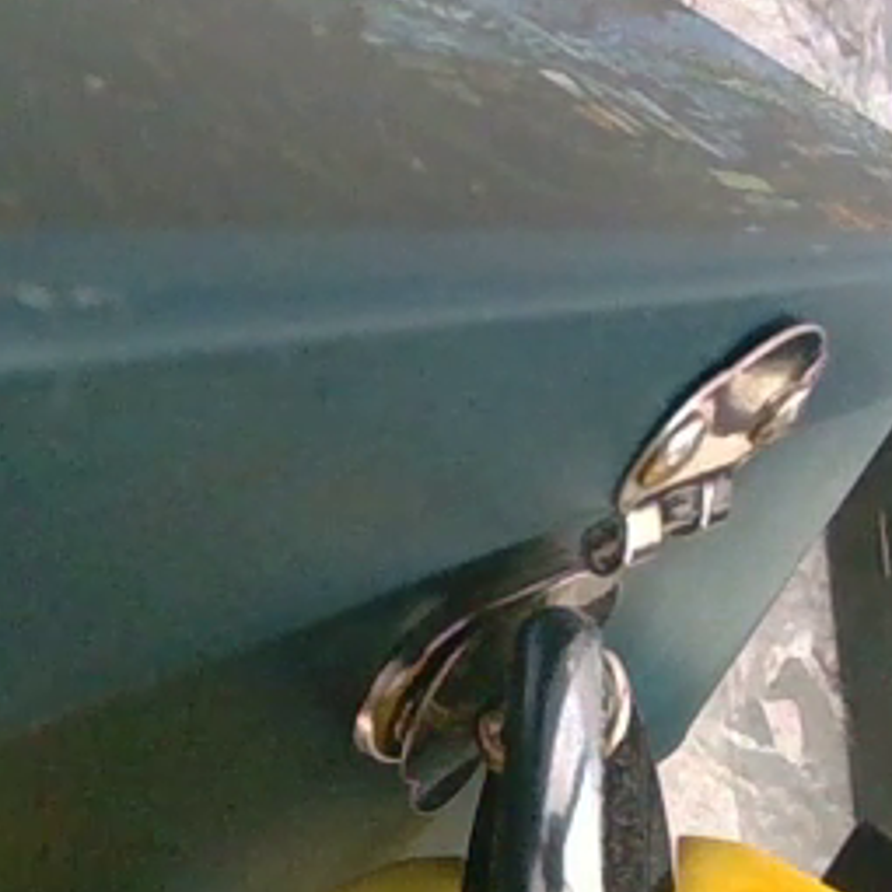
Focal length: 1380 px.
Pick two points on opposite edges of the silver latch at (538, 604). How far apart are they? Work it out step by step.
Real size ≈ 4.3 cm
Edge pixels: (386, 760), (813, 326)
Size in the image = √((813 - 386)² + (760 - 326)²) = 609 px
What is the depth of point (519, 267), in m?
0.067
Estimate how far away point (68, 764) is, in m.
0.064
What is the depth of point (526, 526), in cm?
8.3
